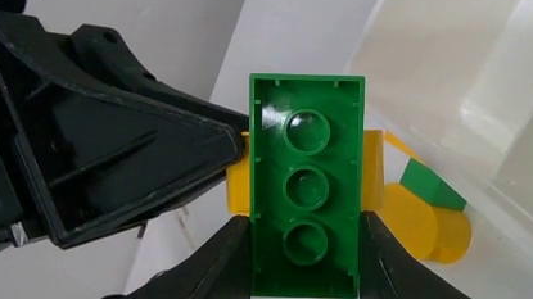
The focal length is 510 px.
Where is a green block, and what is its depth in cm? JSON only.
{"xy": [306, 117], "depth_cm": 14.3}
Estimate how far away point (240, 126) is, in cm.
20.7
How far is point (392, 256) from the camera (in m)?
0.10
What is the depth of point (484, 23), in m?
0.31
